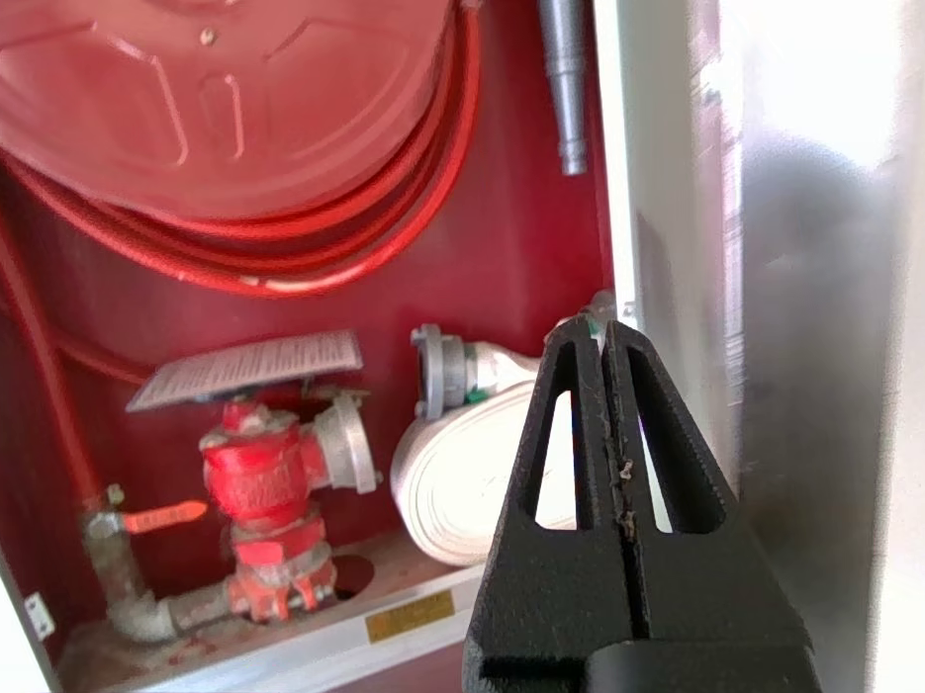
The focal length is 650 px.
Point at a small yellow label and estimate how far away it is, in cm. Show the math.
Location: (428, 609)
Endpoints: (367, 631), (452, 602)
Apparent size = √((452 - 367)² + (631 - 602)²) = 90 px
Real size ≈ 9.2 cm
Distance = focal length · real size / apparent size = 650 · 9.2 / 90 = 66.4 cm
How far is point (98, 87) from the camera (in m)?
0.472
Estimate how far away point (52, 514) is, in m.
0.637
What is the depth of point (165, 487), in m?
0.698
